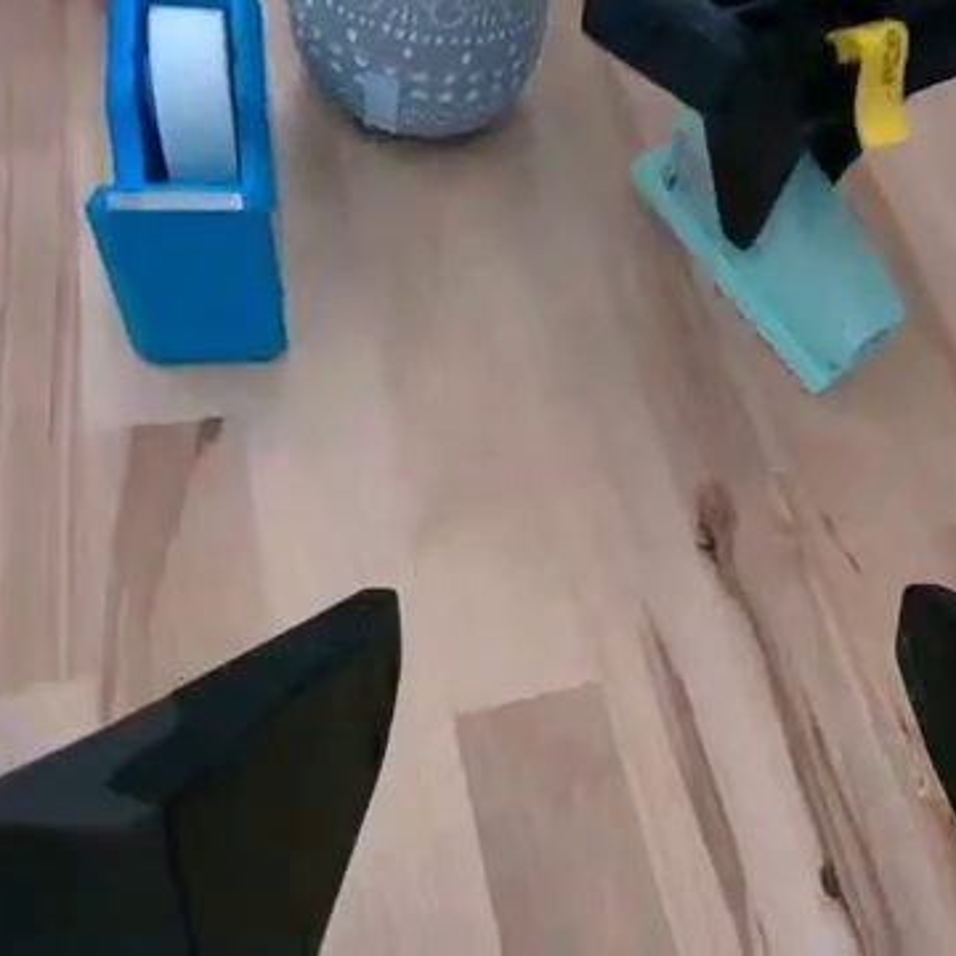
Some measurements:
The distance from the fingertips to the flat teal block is twenty-five centimetres.
